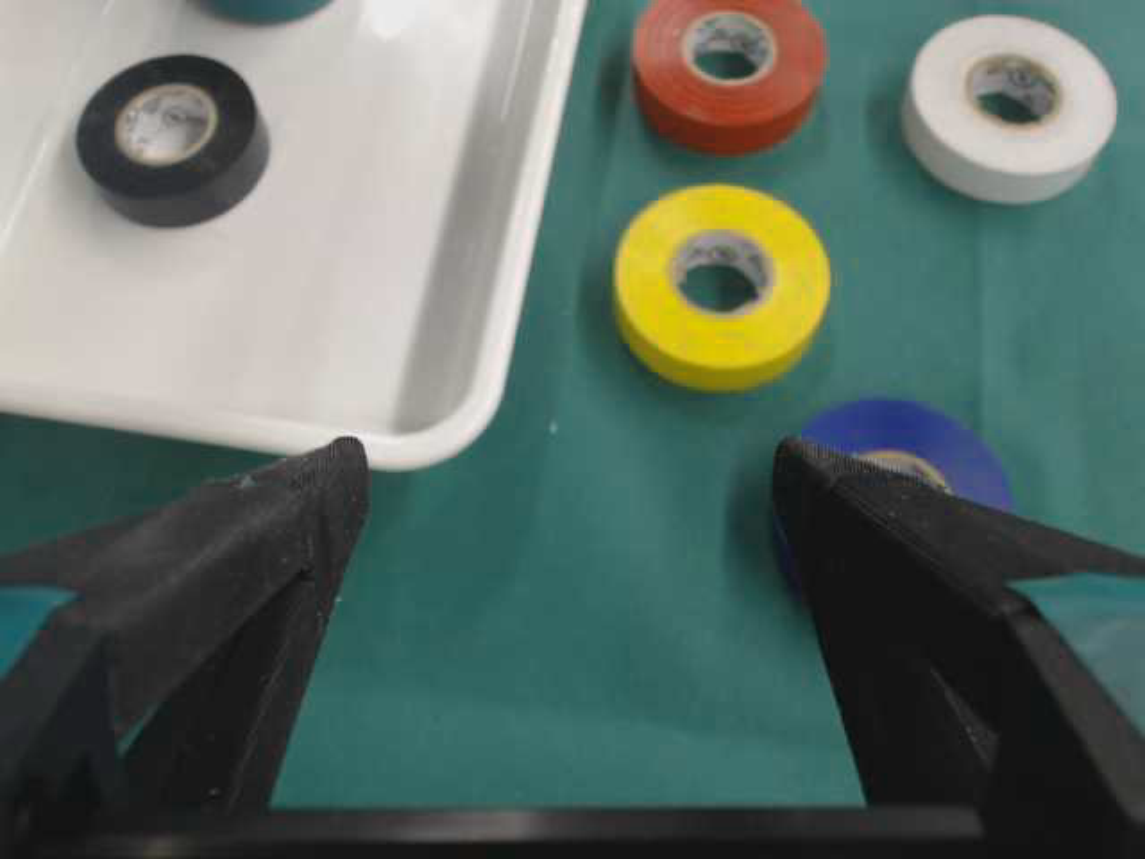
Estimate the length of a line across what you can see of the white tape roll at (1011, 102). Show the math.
Physical span ~ 7.4 cm
Edge pixels: (912, 78), (1105, 142)
Span in pixels = sqrt((1105 - 912)**2 + (142 - 78)**2) = 203 px
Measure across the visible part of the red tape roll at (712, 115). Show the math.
Physical span ~ 7.0 cm
Edge pixels: (636, 77), (822, 77)
Span in pixels = 822 - 636 = 186 px
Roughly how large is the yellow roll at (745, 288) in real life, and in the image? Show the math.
Physical span ~ 7.4 cm
Edge pixels: (614, 288), (829, 288)
Span in pixels = 829 - 614 = 215 px
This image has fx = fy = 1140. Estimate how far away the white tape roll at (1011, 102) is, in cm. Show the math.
Depth = focal length * physical span / span in pixels = 1140 * 7.4 / 203 = 41.6 cm
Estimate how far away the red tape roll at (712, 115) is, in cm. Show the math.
Depth = focal length * physical span / span in pixels = 1140 * 7.0 / 186 = 42.9 cm
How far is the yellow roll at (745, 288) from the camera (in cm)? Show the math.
Depth = focal length * physical span / span in pixels = 1140 * 7.4 / 215 = 39.2 cm
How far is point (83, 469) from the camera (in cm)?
38.3
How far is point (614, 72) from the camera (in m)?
0.45
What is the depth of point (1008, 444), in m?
0.39
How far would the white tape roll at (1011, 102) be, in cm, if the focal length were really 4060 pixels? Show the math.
Depth = focal length * physical span / span in pixels = 4060 * 7.4 / 203 = 148.0 cm
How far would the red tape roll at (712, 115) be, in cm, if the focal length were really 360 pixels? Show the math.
Depth = focal length * physical span / span in pixels = 360 * 7.0 / 186 = 13.5 cm
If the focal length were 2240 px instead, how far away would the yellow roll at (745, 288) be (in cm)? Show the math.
Depth = focal length * physical span / span in pixels = 2240 * 7.4 / 215 = 77.1 cm
